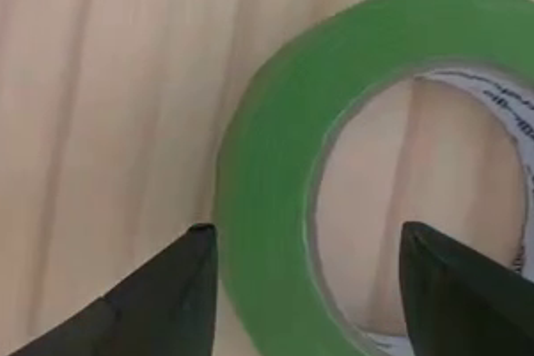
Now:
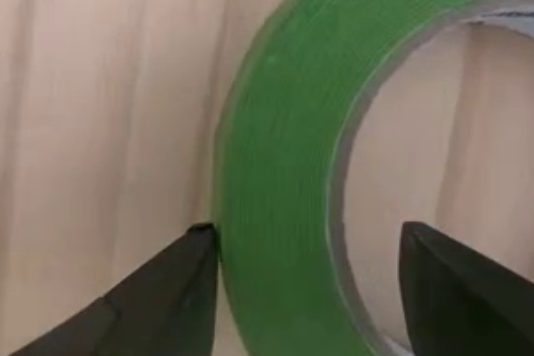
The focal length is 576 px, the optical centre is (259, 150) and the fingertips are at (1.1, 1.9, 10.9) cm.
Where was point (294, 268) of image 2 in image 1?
[280, 256]
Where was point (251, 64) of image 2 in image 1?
[251, 102]
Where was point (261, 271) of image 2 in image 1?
[251, 260]
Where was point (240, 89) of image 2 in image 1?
[241, 120]
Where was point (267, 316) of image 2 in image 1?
[259, 298]
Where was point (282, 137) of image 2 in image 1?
[273, 157]
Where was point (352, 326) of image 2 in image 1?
[323, 309]
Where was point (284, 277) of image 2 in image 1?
[273, 263]
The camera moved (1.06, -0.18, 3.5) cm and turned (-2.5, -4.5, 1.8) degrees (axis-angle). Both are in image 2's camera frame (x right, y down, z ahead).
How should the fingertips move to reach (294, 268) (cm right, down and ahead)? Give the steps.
Match in image 1: (280, 256)
Lens distortion: small
With the camera's turn undone = (280, 256) rotated by (2.5, 4.5, -1.8) degrees = (328, 229)
Shift in y = 229 - 268 = -39 px
Pixels from centre = 229 - 150 = 79 px
Depth = (focal length × move down - pixels from centre × move ahead) / shift = (576 × (-0.18) - 79 × 3.5) / (-39) = (-103.68 - 276.5) / (-39) = -380.18 / (-39) = 9.7 cm
Right of the camera = (x - centre x) × depth / focal length = (294 - 259) × 9.7 / 576 = 0.6 cm
Down from the camera = (y - centre y) × depth / focal length = (268 - 150) × 9.7 / 576 = 2.0 cm
From the fingertips = (right, down, depth) - fingertips = (0.6, 2.0, 9.7) - (1.1, 1.9, 10.9) = (-0.5, 0.1, -1.2) cm
Between the fingers? yes
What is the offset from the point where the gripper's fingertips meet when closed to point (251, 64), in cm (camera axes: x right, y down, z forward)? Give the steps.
Match in image 1: (251, 102)
Lens distortion: small
With the camera's turn undone = (251, 102) rotated by (2.5, 4.5, -1.8) degrees = (294, 76)
Shift in x = 294 - 251 = 43 px
Pixels from centre = 294 - 259 = 35 px
Depth = (focal length × move right - pixels from centre × move ahead) / shift = (576 × 1.06 - 35 × 3.5) / 43 = (610.56 - 122.5) / 43 = 488.06 / 43 = 11.4 cm
Right of the camera = (x - centre x) × depth / focal length = (251 - 259) × 11.4 / 576 = -0.2 cm
Down from the camera = (y - centre y) × depth / focal length = (64 - 150) × 11.4 / 576 = -1.7 cm
From the fingertips = (right, down, depth) - fingertips = (-0.2, -1.7, 11.4) - (1.1, 1.9, 10.9) = (-1.3, -3.6, 0.5) cm
Between the fingers? no
